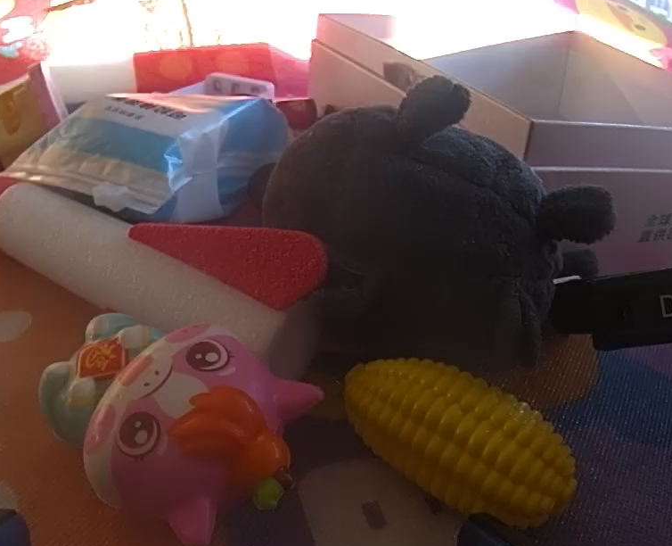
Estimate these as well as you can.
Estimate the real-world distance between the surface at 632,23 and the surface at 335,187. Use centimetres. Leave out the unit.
62
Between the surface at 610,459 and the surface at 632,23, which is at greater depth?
surface at 632,23
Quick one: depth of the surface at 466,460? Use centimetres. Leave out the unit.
15
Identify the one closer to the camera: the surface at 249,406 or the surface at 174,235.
surface at 249,406
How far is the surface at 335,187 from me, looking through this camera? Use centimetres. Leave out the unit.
17
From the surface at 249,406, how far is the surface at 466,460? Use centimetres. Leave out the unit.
5
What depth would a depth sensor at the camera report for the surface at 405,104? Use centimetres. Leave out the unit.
17
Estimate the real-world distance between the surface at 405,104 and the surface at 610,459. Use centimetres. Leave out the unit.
12
